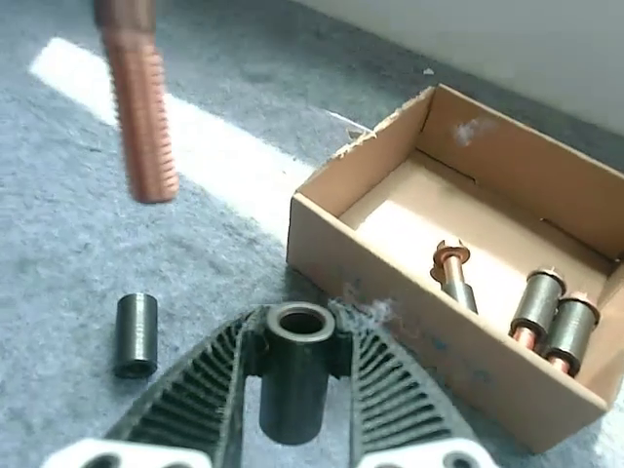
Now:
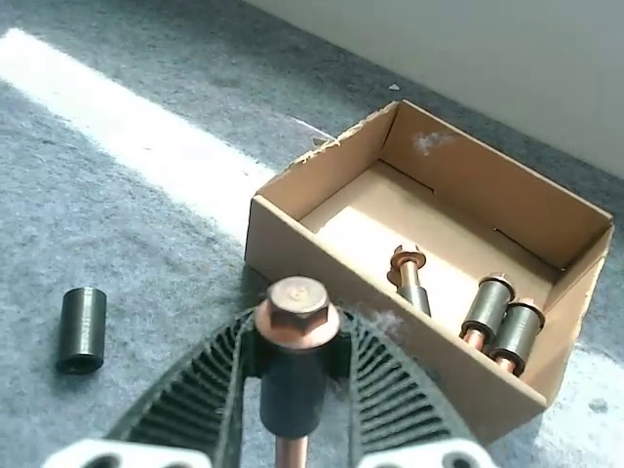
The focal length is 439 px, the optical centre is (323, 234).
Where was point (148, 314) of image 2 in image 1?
[197, 318]
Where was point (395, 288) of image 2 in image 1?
[439, 285]
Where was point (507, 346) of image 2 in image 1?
[560, 345]
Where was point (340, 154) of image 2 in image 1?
[377, 146]
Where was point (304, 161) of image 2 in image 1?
[341, 155]
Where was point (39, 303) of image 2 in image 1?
[95, 309]
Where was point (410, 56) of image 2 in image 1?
[446, 37]
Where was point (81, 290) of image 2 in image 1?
[133, 296]
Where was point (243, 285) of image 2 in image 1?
[286, 286]
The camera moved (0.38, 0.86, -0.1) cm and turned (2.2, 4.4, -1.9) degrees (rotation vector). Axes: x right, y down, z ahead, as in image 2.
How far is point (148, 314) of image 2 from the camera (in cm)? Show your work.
In image 1: (197, 318)
Lens distortion: small
Without the rotation = (197, 318) rotated by (-2.2, -4.4, 1.9) degrees = (155, 333)
Shift in y = 333 - 314 = 19 px
Pixels from centre = 333 - 234 = 99 px
Depth = (focal length * move down - pixels from centre * move ahead) / shift = (439 * 0.86 - 99 * (-0.1)) / 19 = (377.54 - (-9.9)) / 19 = 387.44 / 19 = 20.4 cm
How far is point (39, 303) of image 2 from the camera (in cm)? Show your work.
In image 1: (95, 309)
Lens distortion: small
Without the rotation = (95, 309) rotated by (-2.2, -4.4, 1.9) degrees = (46, 322)
Shift in y = 322 - 303 = 19 px
Pixels from centre = 322 - 234 = 88 px
Depth = (focal length * move down - pixels from centre * move ahead) / shift = (439 * 0.86 - 88 * (-0.1)) / 19 = (377.54 - (-8.8)) / 19 = 386.34 / 19 = 20.3 cm
